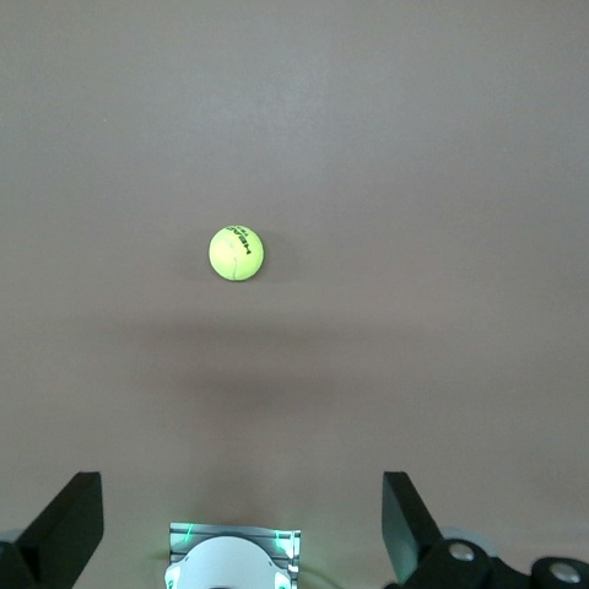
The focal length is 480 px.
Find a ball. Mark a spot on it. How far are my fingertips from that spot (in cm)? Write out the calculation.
Where the fingertips would meet: at (243, 479), depth ≈ 16.4 cm
Ball: at (236, 246), depth ≈ 55.9 cm
Ahead = object depth − fingertip depth = 55.9 − 16.4 = 39.5 cm
Right of the fingertips ≈ -3.4 cm
Down from the fingertips ≈ -12.5 cm
Distance = √(ahead² + right² + down²) = √(39.5² + (-3.4)² + (-12.5)²) = 41.6 cm
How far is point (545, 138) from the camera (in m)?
0.58
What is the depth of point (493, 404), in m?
0.66
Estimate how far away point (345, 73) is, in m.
0.56
